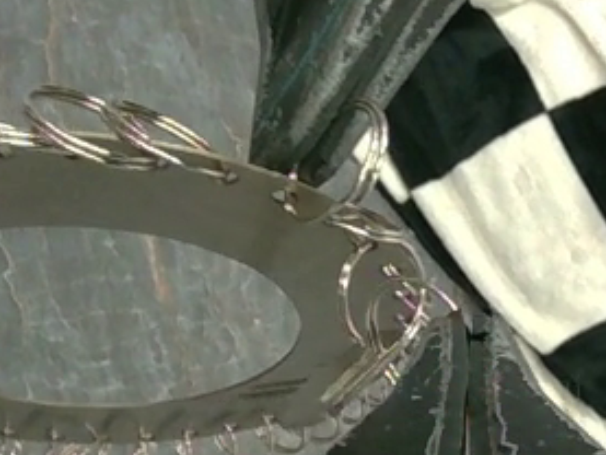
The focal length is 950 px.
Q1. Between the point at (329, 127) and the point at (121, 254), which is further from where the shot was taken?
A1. the point at (121, 254)

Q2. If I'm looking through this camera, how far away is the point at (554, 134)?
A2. 65.6 centimeters

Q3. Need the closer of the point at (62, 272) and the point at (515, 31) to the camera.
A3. the point at (62, 272)

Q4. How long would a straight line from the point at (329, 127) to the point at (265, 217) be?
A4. 1.9 centimeters

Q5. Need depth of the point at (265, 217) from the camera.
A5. 16.9 centimeters

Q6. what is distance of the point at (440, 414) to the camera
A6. 10.0 centimeters

